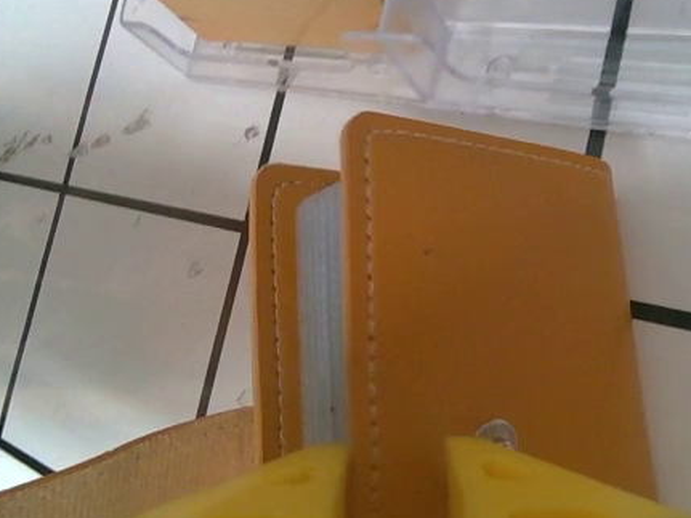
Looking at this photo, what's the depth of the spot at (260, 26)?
187 millimeters
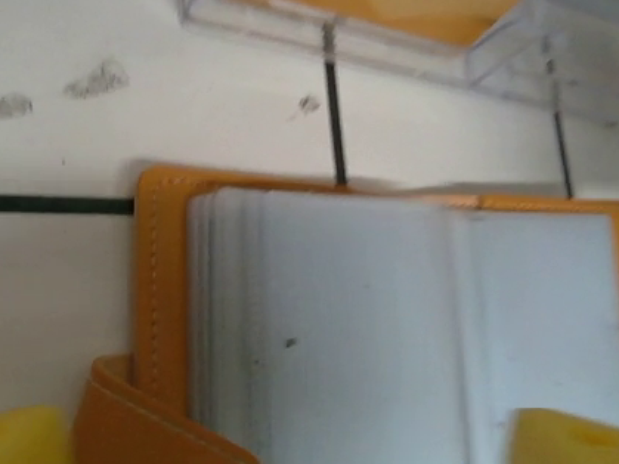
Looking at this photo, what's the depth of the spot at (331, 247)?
141 millimeters
